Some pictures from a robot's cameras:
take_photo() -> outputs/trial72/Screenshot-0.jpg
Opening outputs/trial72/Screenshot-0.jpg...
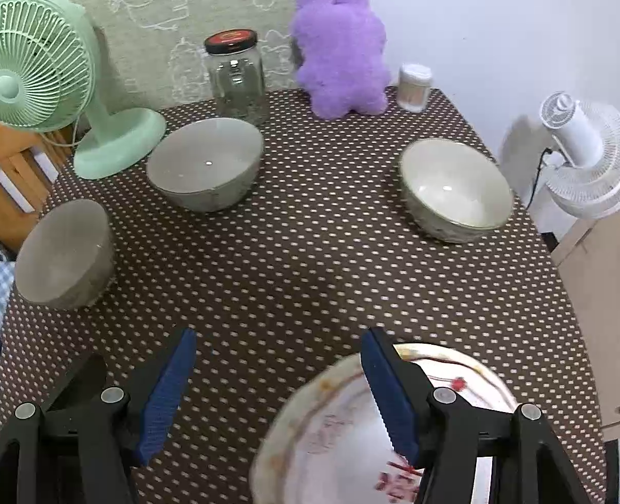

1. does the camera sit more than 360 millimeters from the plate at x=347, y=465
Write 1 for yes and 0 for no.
0
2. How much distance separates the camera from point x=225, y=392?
239 millimeters
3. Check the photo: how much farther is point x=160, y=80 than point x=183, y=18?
80 millimeters
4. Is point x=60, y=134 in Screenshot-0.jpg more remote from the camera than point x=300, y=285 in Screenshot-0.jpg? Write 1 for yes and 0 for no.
1
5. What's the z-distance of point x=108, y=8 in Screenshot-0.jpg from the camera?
305 millimeters
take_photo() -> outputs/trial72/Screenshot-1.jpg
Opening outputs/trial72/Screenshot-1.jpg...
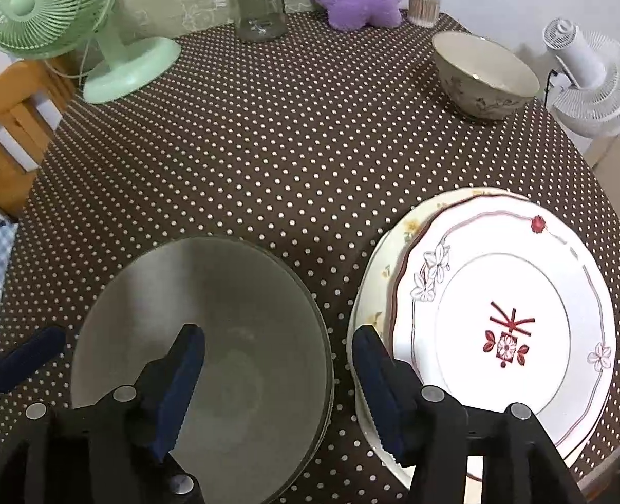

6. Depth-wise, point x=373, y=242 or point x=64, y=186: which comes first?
point x=373, y=242
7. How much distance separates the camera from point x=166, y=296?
145 millimeters
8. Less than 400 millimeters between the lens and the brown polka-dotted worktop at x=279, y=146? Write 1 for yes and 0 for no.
1
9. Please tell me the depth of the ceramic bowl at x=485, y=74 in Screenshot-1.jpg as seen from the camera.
285 millimeters
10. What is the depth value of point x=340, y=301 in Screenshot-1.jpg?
211 millimeters
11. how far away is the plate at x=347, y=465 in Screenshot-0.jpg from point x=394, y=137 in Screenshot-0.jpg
401 millimeters
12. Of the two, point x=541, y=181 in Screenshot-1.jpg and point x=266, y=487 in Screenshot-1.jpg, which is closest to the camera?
point x=266, y=487 in Screenshot-1.jpg
